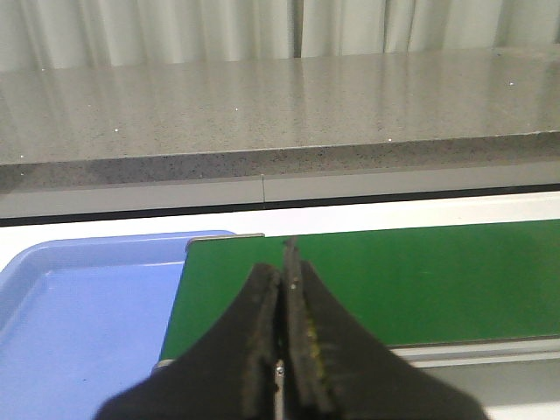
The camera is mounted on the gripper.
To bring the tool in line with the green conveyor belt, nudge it right.
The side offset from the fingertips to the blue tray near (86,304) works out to 7.8 in left.
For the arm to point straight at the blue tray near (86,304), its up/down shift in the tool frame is 7.7 in down.
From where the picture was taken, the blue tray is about 17.8 in away.
